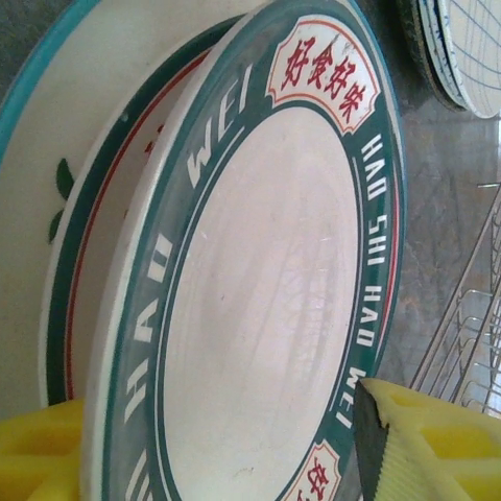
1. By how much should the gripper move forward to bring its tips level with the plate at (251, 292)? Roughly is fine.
Something like 5 centimetres.
